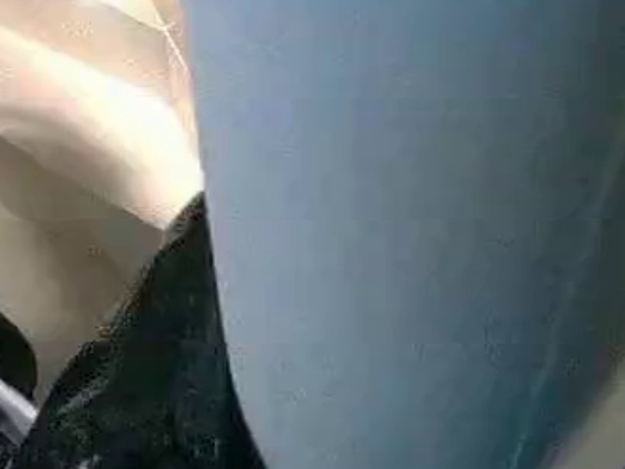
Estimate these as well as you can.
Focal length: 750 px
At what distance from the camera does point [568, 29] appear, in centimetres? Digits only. 4.1
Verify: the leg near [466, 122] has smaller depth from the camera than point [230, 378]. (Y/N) Y
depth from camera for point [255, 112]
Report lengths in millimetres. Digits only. 54
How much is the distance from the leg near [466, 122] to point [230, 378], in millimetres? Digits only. 40
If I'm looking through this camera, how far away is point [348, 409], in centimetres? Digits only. 6.5
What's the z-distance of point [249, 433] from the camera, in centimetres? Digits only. 7.7
